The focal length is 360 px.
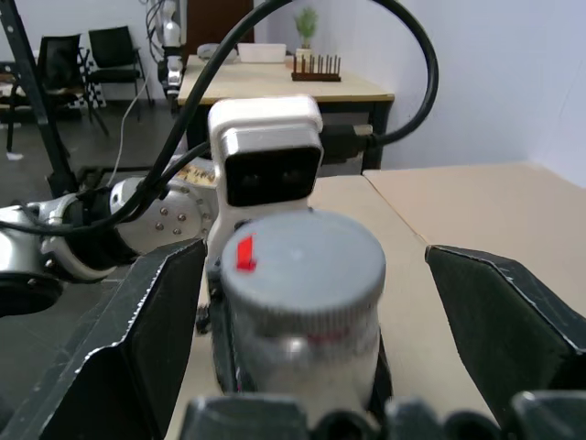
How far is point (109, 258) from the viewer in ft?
0.819

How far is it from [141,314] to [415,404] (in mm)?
46

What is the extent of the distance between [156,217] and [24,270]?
0.095 metres

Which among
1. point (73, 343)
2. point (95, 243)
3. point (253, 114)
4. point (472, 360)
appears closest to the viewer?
point (73, 343)

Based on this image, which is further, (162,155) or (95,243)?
(95,243)

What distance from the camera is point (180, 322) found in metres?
0.078

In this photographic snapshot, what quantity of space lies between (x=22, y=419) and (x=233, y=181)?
0.108 metres

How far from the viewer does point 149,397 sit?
0.063 m

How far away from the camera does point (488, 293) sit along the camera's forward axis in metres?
0.075

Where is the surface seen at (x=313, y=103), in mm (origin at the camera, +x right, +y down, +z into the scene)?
(10, -49, 153)

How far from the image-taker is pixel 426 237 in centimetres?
50.1

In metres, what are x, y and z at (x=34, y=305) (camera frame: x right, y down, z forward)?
(-0.180, 0.061, 0.254)

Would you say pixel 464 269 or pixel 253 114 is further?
pixel 253 114

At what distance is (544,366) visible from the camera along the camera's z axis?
6.0 cm

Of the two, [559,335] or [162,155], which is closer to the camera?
[559,335]

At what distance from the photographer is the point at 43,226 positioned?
23.5cm

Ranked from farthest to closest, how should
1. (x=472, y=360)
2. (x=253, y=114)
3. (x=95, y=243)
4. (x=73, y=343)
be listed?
(x=95, y=243)
(x=253, y=114)
(x=472, y=360)
(x=73, y=343)

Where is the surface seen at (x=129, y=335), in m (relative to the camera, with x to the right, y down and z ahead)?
(-0.026, 0.019, 0.058)

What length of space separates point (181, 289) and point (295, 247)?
0.039 metres

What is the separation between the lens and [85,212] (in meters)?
0.238

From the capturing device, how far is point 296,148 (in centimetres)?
14.2

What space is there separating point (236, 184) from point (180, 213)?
9.5cm

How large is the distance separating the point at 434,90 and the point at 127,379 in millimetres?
154
